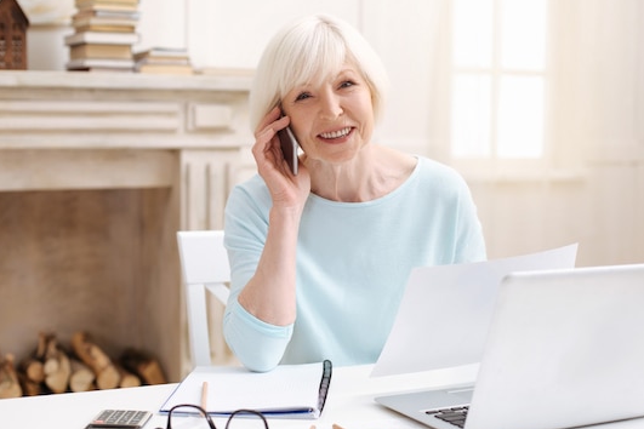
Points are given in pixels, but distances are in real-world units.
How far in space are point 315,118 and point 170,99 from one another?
1.33 meters

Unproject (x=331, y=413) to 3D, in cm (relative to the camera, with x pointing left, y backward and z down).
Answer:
(-1, -127, 27)

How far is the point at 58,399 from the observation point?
1.35 m

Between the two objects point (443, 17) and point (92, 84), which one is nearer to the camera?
point (92, 84)

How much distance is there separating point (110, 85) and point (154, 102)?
150 millimetres

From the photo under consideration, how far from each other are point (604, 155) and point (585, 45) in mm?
462

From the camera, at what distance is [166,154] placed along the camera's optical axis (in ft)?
10.1

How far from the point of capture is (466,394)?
1.37 metres

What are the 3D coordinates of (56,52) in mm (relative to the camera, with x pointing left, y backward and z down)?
(884, -3173, -539)

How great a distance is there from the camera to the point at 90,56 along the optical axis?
2.90 metres

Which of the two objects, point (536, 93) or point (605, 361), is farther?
point (536, 93)

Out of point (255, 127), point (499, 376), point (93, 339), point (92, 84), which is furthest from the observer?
point (93, 339)

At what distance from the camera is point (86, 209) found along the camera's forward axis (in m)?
3.39

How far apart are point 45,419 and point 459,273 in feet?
1.89

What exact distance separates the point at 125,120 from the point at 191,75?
26 cm

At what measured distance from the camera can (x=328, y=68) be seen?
1.70m

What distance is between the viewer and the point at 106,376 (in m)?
3.24

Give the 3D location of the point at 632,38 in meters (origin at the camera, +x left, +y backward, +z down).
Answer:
(-1.28, -3.89, -0.72)

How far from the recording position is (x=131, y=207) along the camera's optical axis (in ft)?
11.2

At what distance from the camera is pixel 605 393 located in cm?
120

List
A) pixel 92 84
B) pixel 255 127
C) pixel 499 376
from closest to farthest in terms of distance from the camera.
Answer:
1. pixel 499 376
2. pixel 255 127
3. pixel 92 84

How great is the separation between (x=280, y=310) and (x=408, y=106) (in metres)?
2.21

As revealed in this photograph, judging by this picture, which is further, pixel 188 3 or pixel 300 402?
pixel 188 3
